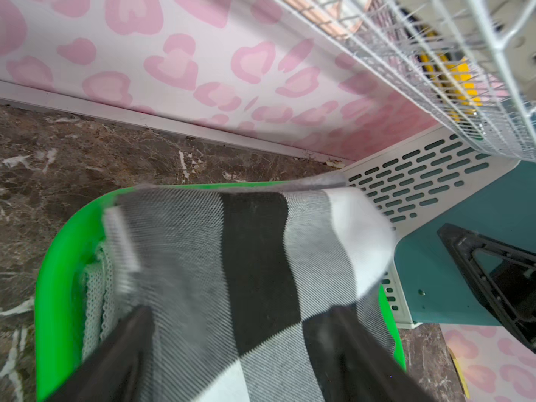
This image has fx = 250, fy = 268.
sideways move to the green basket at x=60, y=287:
Left: 10.9 centimetres
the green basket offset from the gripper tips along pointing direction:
4.5 centimetres
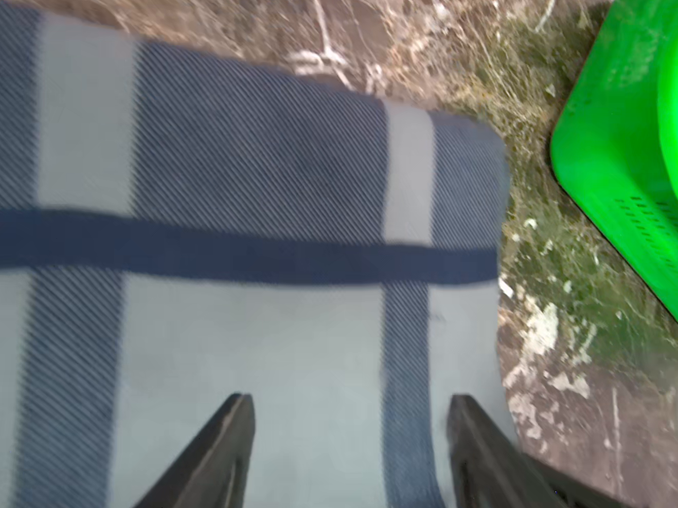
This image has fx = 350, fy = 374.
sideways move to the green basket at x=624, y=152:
Right: 16.2 centimetres
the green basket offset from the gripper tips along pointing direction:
13.7 centimetres
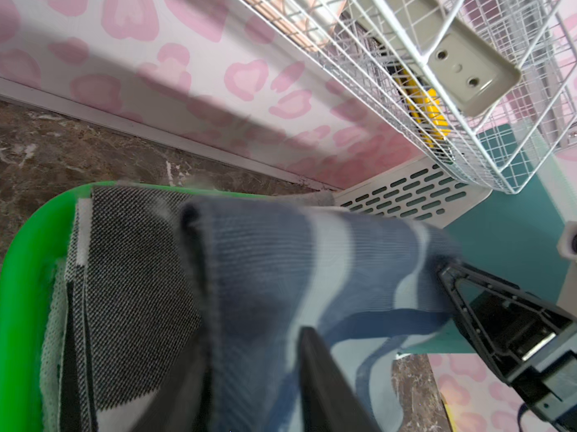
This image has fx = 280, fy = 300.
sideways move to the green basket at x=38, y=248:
Left: 13.8 centimetres
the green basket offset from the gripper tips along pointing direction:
7.7 centimetres
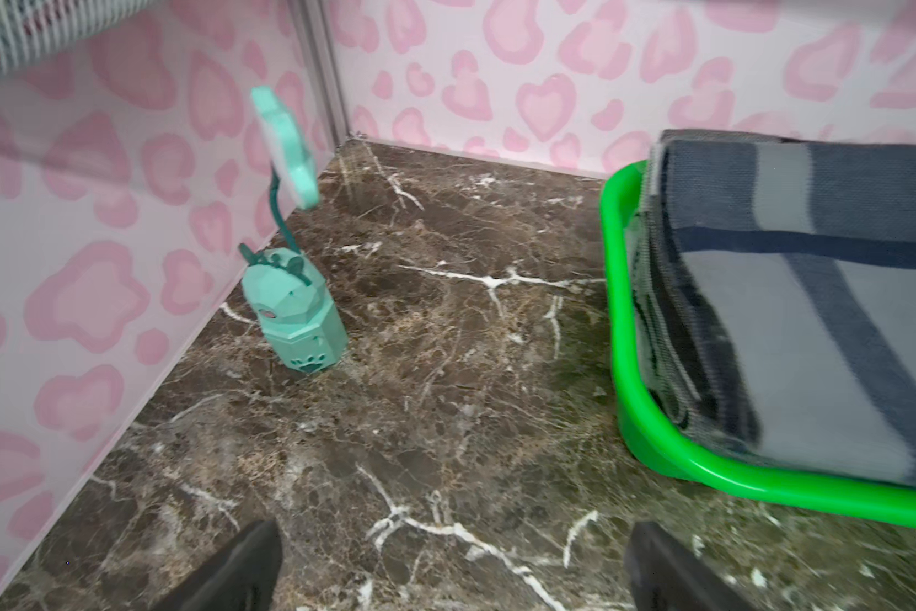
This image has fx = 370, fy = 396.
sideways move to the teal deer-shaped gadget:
Left: 12.4 centimetres
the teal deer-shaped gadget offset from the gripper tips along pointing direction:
19.6 centimetres
